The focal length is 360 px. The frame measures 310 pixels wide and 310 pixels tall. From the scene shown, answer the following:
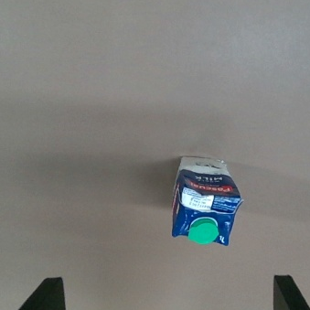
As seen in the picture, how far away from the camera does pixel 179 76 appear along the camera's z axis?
0.56 metres

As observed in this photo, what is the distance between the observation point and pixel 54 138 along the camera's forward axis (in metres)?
0.62

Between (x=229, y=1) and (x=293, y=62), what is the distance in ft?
0.45

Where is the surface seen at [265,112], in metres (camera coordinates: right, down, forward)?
(0.179, -0.070, 0.557)

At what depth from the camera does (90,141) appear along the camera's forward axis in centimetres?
60.9

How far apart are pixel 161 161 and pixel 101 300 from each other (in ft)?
0.97

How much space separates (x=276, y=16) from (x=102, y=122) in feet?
1.06

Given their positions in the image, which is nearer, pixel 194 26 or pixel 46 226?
pixel 194 26

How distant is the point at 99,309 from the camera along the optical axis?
684 millimetres

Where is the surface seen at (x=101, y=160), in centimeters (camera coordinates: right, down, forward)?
(-8.8, 0.9, 61.4)

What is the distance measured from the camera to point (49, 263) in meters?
0.67

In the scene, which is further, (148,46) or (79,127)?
(79,127)

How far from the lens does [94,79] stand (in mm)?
584

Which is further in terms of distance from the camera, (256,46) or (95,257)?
(95,257)

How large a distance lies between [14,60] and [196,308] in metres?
0.54

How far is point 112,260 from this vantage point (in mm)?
655

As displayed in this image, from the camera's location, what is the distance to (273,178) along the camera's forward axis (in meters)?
0.58
